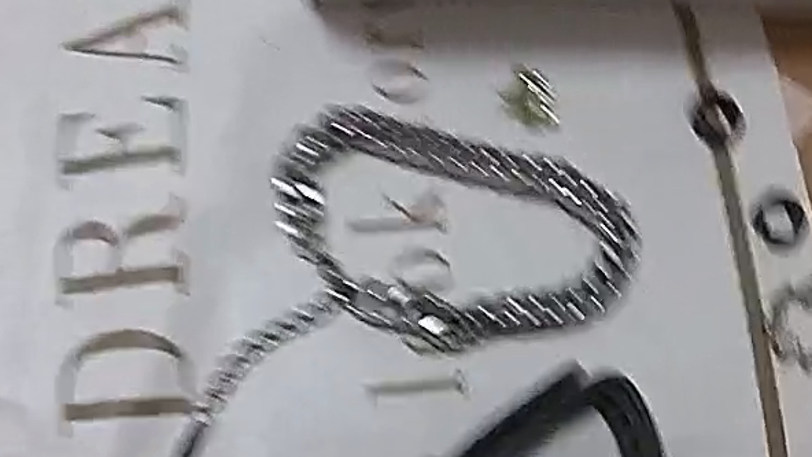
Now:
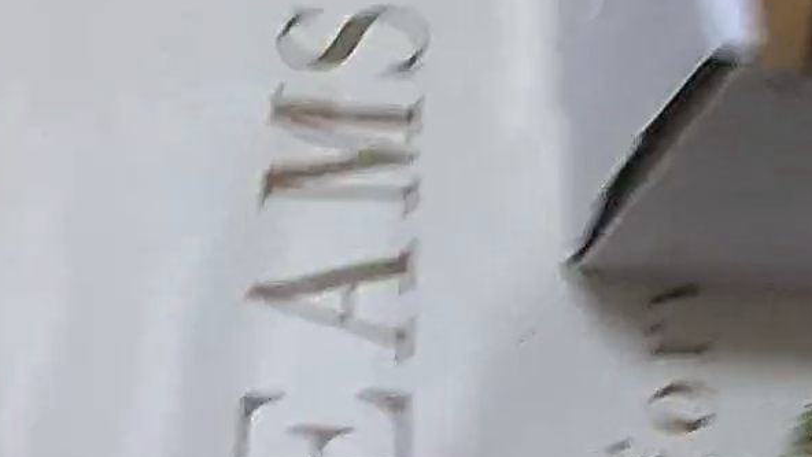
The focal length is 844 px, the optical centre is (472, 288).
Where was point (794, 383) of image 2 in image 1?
[502, 62]
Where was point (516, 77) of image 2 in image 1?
out of view
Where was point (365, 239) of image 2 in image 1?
out of view
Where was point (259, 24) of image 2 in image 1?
out of view
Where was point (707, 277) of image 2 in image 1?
out of view
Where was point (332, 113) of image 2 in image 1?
out of view
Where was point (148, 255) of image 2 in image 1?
out of view
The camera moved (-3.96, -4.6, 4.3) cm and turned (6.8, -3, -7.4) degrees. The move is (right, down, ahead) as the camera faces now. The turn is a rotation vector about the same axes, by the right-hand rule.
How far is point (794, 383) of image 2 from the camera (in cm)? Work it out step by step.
Match in image 1: (502, 62)
Lens distortion: too large to triangulate
Depth ≈ 15.3 cm
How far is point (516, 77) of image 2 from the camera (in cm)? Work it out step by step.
Match in image 1: out of view, so can't triangulate
Depth ≈ 16.5 cm
